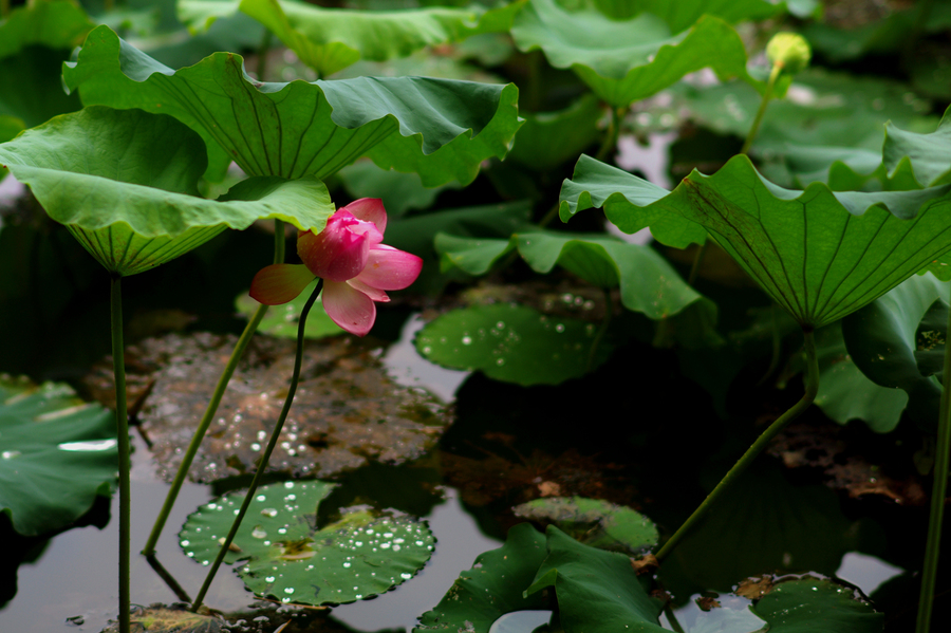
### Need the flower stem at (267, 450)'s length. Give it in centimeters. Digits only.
35.9

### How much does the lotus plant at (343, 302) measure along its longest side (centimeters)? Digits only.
43.9

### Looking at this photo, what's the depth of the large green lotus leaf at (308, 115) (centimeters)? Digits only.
112.0

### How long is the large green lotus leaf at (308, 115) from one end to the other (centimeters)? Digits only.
48.4

